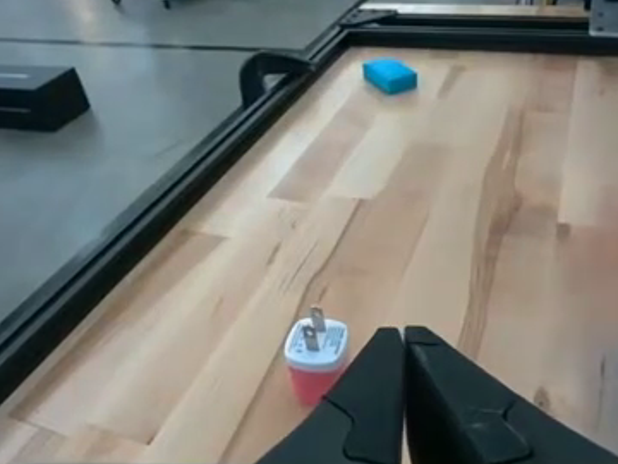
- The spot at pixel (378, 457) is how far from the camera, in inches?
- 2.3 inches from the camera.
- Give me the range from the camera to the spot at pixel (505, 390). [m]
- I'd say 0.074 metres.
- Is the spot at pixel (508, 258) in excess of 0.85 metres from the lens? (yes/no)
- No
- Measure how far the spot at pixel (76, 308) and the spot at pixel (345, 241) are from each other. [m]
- I get 0.179 metres.
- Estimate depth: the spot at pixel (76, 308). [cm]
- It's about 35.9 centimetres away.
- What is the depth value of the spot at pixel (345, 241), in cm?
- Approximately 38.9 centimetres.
